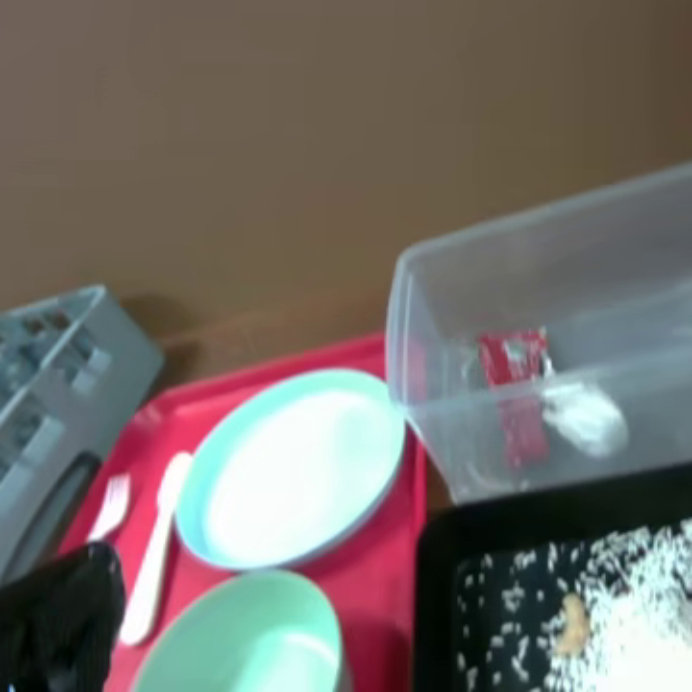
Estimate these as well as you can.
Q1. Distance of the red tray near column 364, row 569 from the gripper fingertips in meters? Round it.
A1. The gap is 0.31 metres.

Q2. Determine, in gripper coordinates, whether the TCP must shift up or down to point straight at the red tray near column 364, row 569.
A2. It's down.

